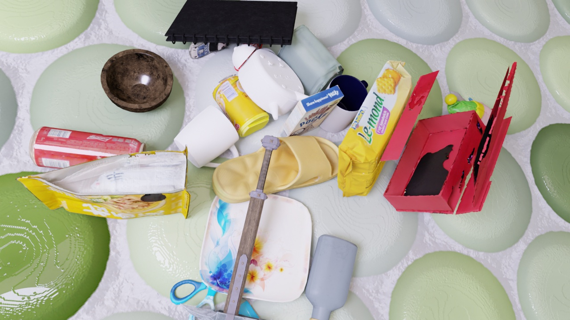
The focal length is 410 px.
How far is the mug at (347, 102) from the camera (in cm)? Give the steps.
Edges: (352, 76), (331, 132)
Actual span ≈ 12.0 cm
Apparent span = √((352 - 331)² + (132 - 76)²) = 60 px
Depth = focal length × actual span / apparent span = 410 × 12.0 / 60 = 82.0 cm
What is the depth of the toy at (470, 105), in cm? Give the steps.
Edges: (443, 99), (491, 114)
Actual span ≈ 10.7 cm
Apparent span = √((491 - 443)² + (114 - 99)²) = 50 px
Depth = focal length × actual span / apparent span = 410 × 10.7 / 50 = 87.7 cm
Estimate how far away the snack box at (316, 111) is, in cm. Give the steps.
Edges: (283, 125), (344, 95)
Actual span ≈ 12.3 cm
Apparent span = √((344 - 283)² + (125 - 95)²) = 68 px
Depth = focal length × actual span / apparent span = 410 × 12.3 / 68 = 74.2 cm
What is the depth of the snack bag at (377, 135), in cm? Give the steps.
Edges: (404, 63), (341, 189)
Actual span ≈ 26.4 cm
Apparent span = √((404 - 341)² + (189 - 63)²) = 141 px
Depth = focal length × actual span / apparent span = 410 × 26.4 / 141 = 76.8 cm
